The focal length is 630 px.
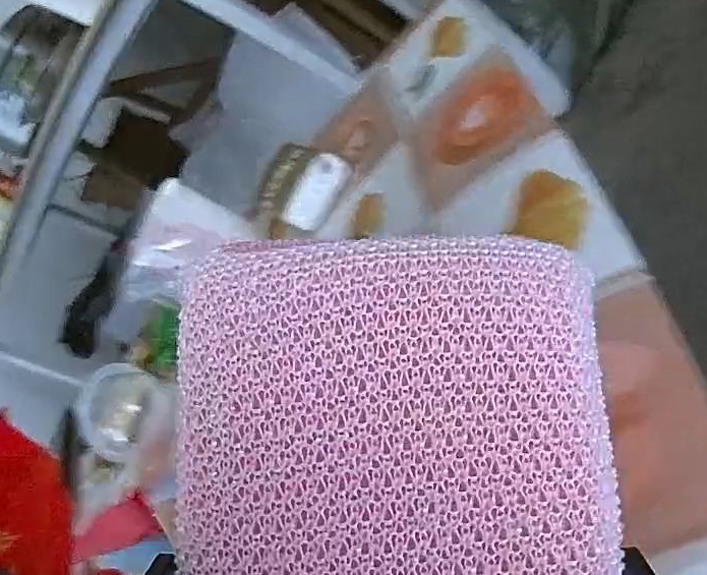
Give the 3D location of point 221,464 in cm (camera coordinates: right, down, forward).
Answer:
(-2.1, 2.7, 9.3)

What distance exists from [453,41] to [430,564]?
1.118 ft

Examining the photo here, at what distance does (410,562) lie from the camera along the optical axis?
85 millimetres

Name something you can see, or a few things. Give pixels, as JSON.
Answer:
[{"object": "pink mesh sponge", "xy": [398, 509]}]

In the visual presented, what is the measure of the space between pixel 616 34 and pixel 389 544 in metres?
1.141

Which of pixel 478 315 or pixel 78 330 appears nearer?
pixel 478 315

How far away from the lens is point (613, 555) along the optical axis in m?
0.084

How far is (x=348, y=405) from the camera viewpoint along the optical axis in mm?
95

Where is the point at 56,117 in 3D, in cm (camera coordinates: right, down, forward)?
(-47.5, -28.9, 90.8)

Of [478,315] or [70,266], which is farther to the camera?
[70,266]

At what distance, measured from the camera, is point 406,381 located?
3.77 inches

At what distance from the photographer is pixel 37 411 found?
1937mm

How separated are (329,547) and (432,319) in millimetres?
39

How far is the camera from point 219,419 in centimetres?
9.6

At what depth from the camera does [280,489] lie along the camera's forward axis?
3.58 inches

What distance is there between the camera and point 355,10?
1.514 meters

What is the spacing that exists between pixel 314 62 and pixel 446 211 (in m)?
0.692

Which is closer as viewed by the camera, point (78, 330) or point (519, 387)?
point (519, 387)
